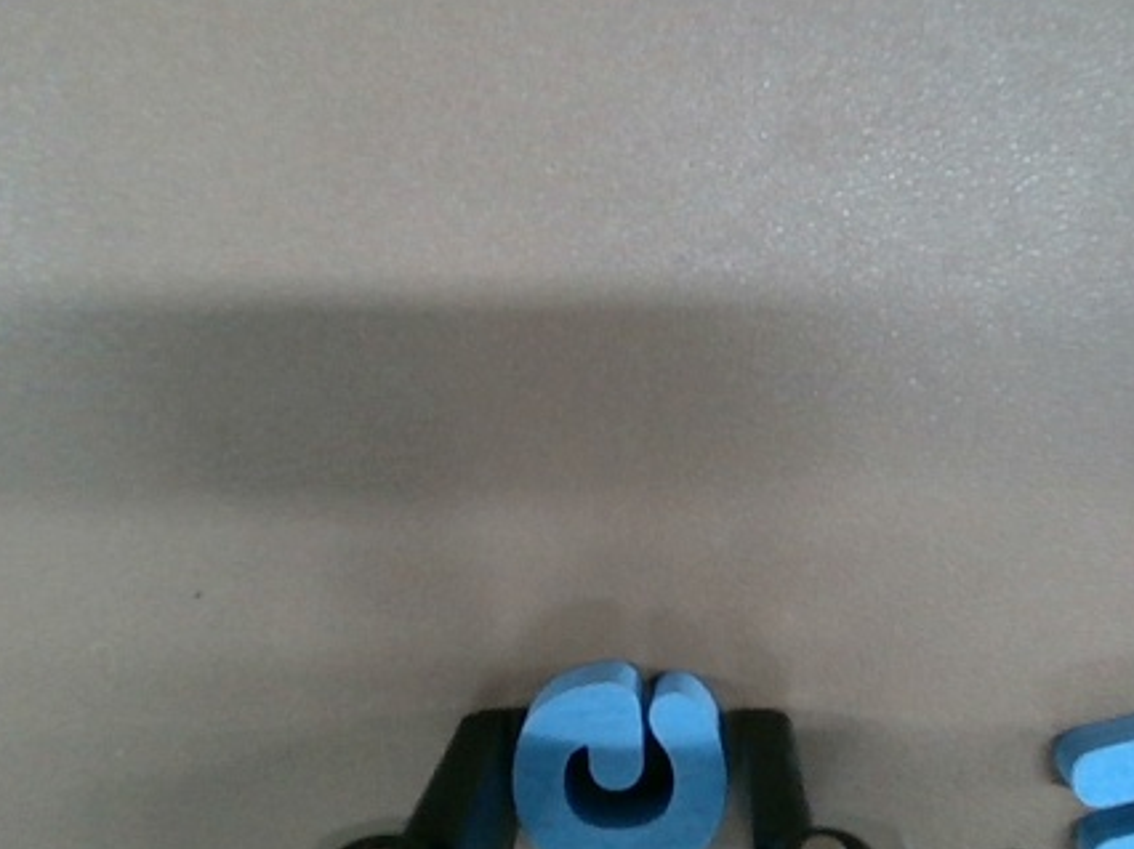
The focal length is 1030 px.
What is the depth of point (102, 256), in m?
0.146
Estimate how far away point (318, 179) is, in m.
0.144
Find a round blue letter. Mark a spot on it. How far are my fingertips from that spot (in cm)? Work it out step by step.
Where the fingertips would meet: at (627, 770), depth ≈ 16.4 cm
Round blue letter: at (621, 778), depth ≈ 14.5 cm
Ahead = object depth - fingertip depth = 14.5 - 16.4 = -1.9 cm
Right of the fingertips ≈ 0.0 cm
Down from the fingertips ≈ -0.6 cm
Straight-line distance = √(ahead² + right² + down²) = √((-1.9)² + 0.0² + (-0.6)²) = 2.0 cm
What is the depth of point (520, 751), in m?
0.144
